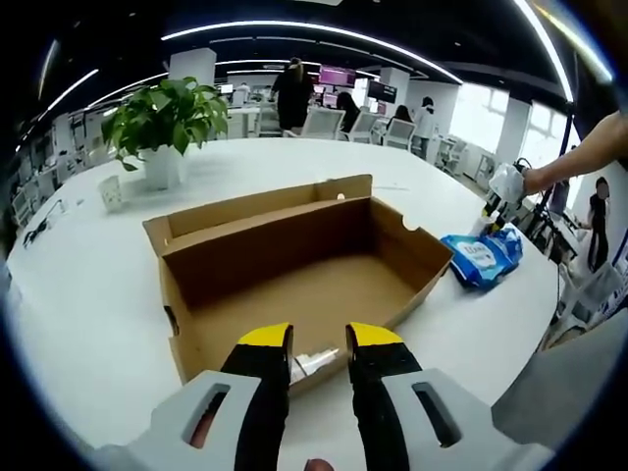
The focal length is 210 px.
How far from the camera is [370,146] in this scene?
1.05 meters

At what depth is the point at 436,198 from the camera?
0.58m

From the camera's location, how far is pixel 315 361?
0.542 feet

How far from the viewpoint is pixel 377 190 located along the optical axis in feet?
1.80

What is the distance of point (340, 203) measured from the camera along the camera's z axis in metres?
0.27

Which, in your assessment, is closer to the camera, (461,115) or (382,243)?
(382,243)

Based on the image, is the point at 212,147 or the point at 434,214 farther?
the point at 212,147

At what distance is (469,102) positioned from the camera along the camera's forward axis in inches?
135.57

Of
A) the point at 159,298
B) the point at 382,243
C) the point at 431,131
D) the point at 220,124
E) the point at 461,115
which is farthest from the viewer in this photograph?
the point at 461,115

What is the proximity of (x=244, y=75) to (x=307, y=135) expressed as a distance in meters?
5.23

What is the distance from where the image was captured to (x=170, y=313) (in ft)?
0.39

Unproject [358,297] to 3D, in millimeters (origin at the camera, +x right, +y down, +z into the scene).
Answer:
(48, 83, 258)

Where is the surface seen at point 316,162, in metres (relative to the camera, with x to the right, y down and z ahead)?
(-0.017, -0.247, 0.687)

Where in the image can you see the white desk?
(88, 285)

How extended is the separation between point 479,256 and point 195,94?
0.74 meters

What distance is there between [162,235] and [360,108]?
2.93 m

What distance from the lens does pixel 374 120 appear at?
2.49 metres

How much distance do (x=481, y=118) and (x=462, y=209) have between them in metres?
5.11
